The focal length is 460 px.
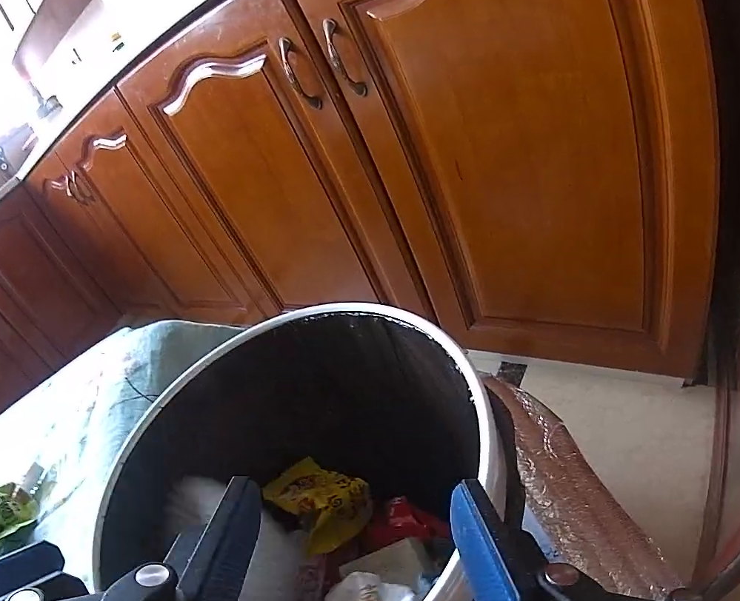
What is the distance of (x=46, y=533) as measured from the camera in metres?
0.22

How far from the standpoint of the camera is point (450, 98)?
0.49m

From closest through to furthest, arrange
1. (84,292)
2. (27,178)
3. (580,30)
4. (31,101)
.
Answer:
(580,30)
(27,178)
(84,292)
(31,101)

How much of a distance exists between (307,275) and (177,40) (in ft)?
1.61

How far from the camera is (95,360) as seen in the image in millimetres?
377

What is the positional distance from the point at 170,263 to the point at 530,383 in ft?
2.93

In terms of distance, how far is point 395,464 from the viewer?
0.28 meters

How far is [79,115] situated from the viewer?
815 millimetres

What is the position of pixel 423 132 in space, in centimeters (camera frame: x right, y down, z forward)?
(6.7, -21.1, 54.3)

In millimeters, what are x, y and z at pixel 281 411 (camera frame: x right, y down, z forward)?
(-54, 67, 268)

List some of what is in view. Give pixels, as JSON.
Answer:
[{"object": "net", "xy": [268, 573]}]

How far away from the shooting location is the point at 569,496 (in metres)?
0.39

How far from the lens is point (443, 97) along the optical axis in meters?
0.49

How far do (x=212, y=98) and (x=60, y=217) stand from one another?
965 millimetres

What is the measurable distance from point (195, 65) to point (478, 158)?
0.44 m

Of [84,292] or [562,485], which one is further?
[84,292]

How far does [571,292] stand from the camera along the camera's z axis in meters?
0.60

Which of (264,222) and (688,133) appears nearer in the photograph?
(688,133)
